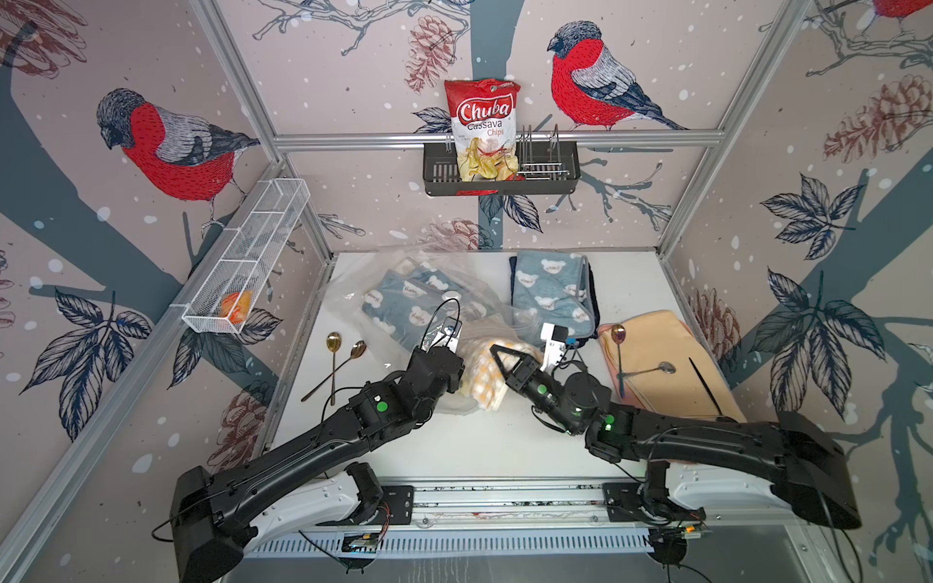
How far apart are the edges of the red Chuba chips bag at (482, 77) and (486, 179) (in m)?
0.23
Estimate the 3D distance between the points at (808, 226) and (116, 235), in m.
1.27
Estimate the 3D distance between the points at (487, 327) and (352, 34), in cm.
75.7
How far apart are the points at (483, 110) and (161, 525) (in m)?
0.89
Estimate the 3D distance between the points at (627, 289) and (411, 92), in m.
0.85
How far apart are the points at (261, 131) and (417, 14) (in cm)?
48.7
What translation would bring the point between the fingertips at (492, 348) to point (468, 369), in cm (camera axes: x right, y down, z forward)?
-4.6, 4.2, 0.1
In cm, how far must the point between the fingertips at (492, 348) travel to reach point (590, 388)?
21.0
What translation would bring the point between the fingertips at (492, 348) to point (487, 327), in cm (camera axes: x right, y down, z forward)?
-0.2, -0.6, 26.1
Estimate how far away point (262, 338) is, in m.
0.93
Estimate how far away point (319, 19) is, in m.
0.76
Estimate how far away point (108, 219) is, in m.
0.55
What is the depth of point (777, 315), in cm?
80.9
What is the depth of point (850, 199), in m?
0.65
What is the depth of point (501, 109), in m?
0.82
